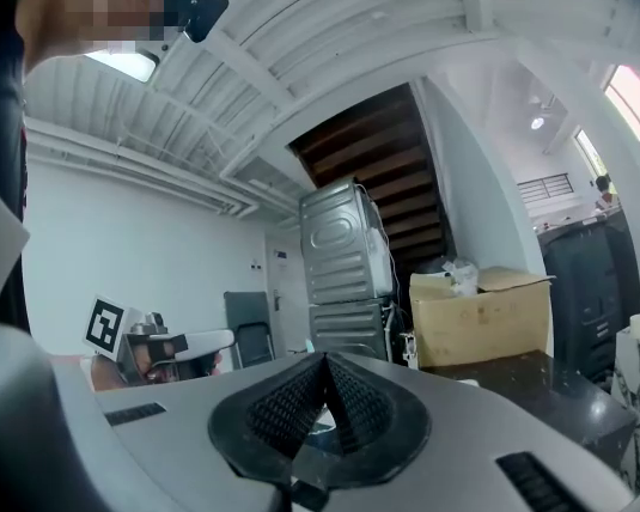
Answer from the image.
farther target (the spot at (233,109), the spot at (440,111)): the spot at (233,109)
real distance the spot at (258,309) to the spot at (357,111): 249 cm
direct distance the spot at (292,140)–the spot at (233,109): 63 cm
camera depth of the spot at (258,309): 225 cm
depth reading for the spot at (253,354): 196 cm
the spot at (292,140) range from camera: 154 cm
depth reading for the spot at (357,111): 144 cm
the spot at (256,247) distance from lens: 274 cm
